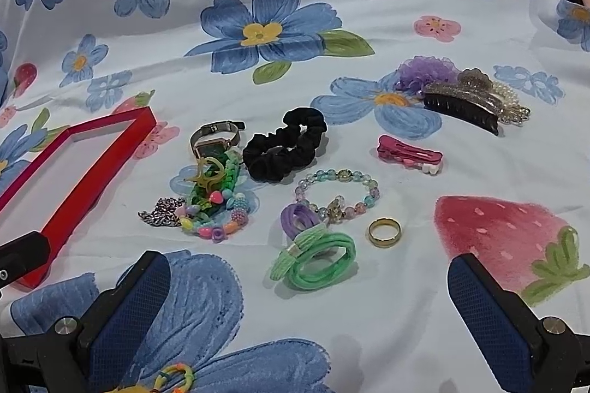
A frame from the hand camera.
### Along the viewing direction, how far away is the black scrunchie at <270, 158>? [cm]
30.0 cm.

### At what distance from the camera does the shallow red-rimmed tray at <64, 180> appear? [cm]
37.8 cm.

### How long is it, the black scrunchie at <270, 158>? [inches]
3.4 in.

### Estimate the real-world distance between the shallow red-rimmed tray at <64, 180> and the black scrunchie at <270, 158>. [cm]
31.5 cm.

